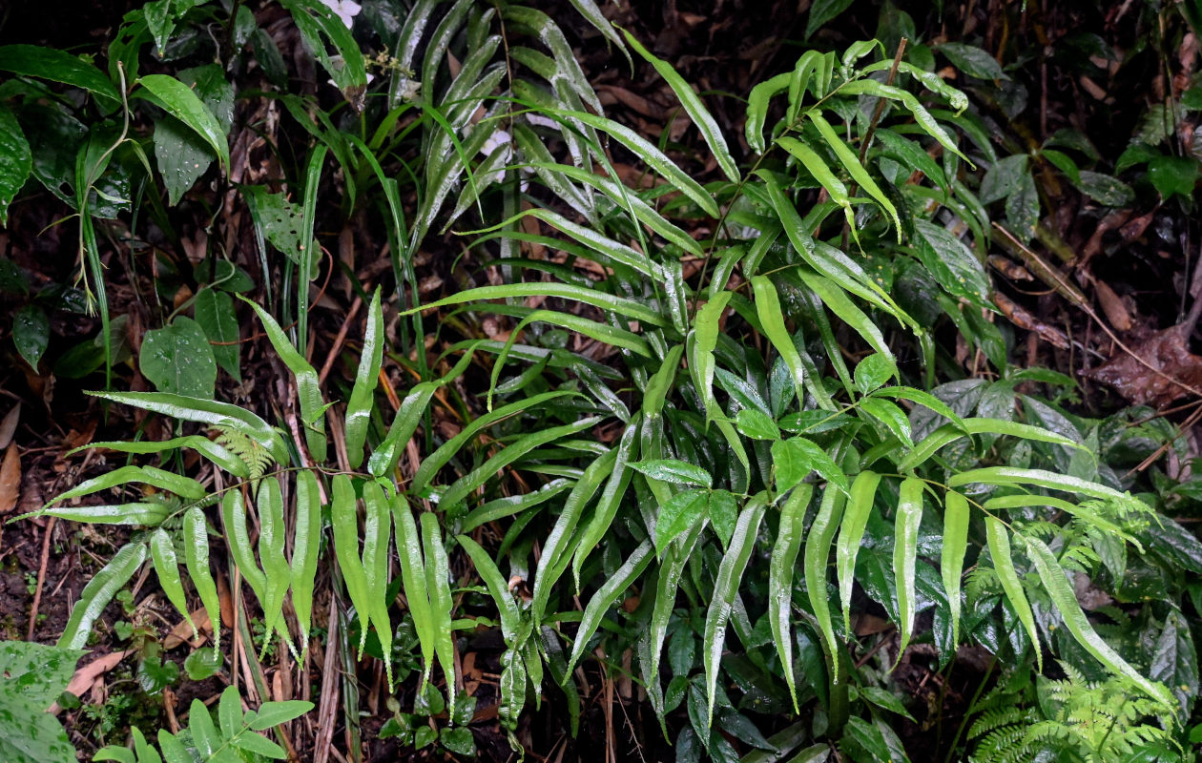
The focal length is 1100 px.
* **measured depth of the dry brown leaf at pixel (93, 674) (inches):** 37.8
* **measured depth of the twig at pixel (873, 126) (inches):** 33.6
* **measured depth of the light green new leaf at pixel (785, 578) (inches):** 30.9
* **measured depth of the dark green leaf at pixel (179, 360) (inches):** 35.7
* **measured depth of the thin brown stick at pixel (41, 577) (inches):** 38.4
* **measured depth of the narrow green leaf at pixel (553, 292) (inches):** 32.8
